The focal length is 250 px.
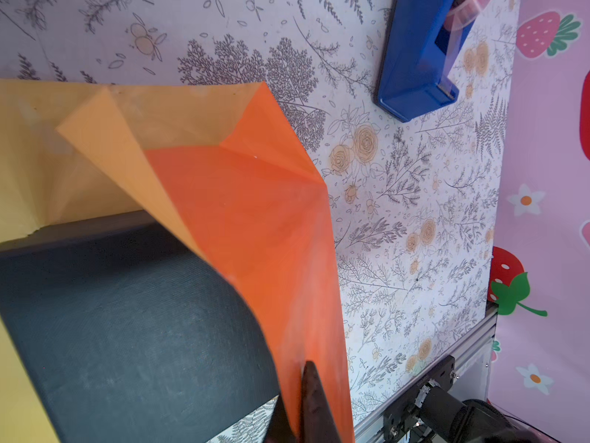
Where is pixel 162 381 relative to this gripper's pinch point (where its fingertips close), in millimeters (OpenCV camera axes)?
(-72, 24, 37)

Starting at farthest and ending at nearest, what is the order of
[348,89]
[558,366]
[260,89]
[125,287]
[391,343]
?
[558,366], [391,343], [348,89], [260,89], [125,287]

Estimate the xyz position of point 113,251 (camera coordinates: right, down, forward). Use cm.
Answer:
(-8.0, 1.3, 11.1)

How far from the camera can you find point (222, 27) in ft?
0.636

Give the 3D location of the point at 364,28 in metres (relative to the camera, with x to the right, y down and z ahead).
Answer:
(0.072, -0.186, 0.262)

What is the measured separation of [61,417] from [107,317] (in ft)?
0.148

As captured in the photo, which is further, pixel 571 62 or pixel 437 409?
pixel 571 62

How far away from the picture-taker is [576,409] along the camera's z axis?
48.3 cm

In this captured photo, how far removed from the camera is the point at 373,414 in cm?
36.8

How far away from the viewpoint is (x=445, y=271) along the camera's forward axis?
1.388 feet

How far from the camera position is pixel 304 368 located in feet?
0.281

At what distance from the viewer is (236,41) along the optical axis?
0.200 metres

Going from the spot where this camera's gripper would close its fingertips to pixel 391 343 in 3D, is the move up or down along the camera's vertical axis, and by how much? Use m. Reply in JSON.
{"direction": "down", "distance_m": 0.121}

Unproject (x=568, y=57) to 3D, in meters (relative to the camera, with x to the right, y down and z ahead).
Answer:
(0.479, -0.268, 0.430)

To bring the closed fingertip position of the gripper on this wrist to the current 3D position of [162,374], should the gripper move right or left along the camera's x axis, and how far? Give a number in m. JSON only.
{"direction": "left", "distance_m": 0.071}

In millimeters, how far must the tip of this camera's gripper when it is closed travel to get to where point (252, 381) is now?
84

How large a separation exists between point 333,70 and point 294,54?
0.044 metres

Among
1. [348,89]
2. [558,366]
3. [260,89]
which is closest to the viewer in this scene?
[260,89]

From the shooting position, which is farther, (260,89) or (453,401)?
(453,401)

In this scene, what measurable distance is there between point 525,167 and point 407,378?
0.461 meters

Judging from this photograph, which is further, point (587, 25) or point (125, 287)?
point (587, 25)

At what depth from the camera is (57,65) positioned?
152 millimetres

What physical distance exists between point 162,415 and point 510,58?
0.658 meters

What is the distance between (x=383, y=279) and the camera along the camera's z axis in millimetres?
335

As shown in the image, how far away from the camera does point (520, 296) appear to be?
1.768 feet

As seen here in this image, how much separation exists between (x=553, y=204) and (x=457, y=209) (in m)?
0.236

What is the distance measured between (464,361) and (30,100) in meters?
0.722
